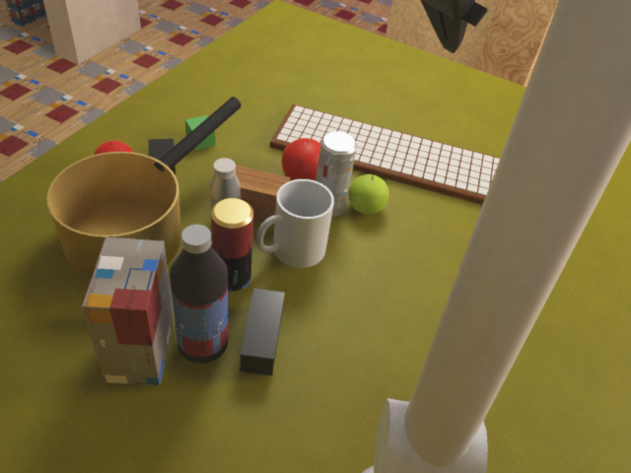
### Distance from the spot at (x=381, y=57) to the box at (x=130, y=310)?
916 millimeters

### The box at (x=130, y=310): less than 920 millimeters from camera?
Yep

### Which is closer to where the photo was taken from, the can at (x=234, y=239) or the pot at (x=123, y=197)?
The can

### Camera distance of the spot at (x=288, y=399)?
711 millimeters

### By how much does the camera's distance to the spot at (x=251, y=183) exceed its distance to the spot at (x=57, y=220)?
137 millimeters

### Given 1000 millimeters, is the spot at (x=224, y=222) nearer the camera than that?
Yep

### Depth-wise, which is further back, the spot at (x=381, y=57) or the spot at (x=628, y=61)?
The spot at (x=381, y=57)

### Need depth of the spot at (x=429, y=401) from the camera.
429 millimeters

